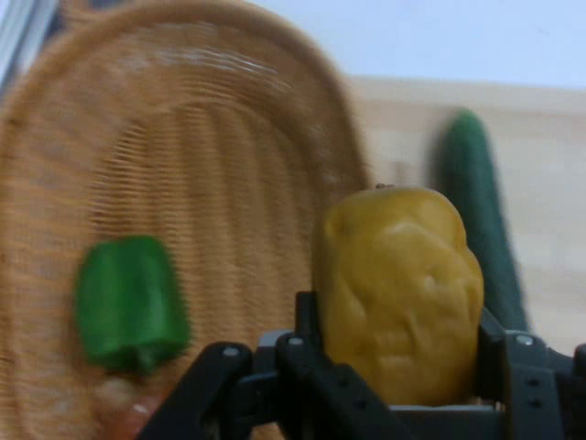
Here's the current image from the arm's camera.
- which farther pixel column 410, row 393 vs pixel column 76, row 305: pixel column 76, row 305
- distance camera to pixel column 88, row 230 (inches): 16
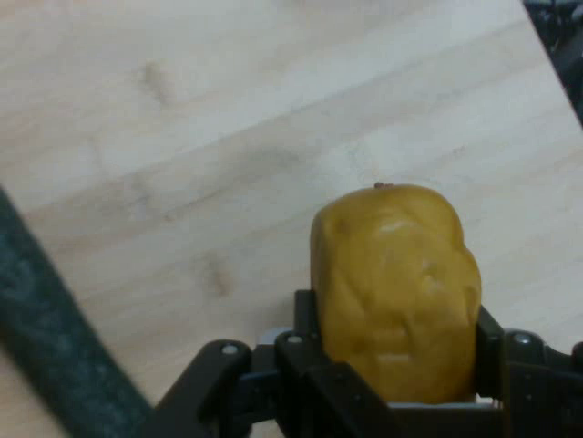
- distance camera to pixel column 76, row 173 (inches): 10
